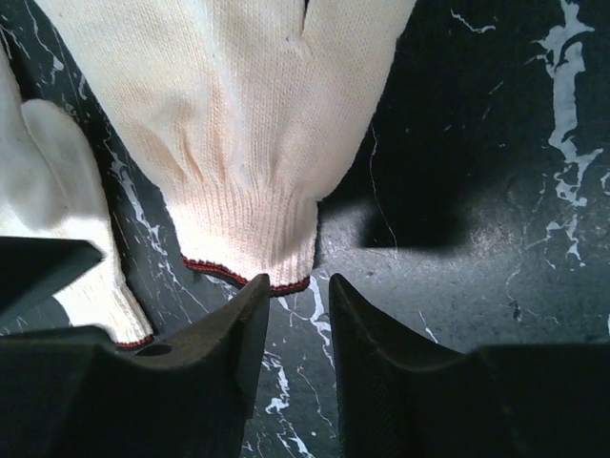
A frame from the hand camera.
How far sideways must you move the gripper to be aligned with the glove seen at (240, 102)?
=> 0.020 m left
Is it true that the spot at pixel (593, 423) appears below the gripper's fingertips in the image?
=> yes
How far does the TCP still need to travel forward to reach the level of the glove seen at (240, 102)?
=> 0.033 m
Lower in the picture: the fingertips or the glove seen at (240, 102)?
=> the fingertips
